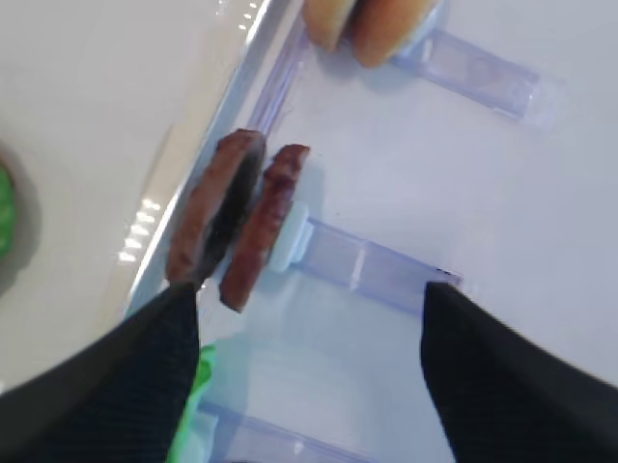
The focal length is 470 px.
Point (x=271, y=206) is 0.09 metres above the table.
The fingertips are 0.17 metres off the table.
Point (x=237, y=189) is 0.08 metres above the table.
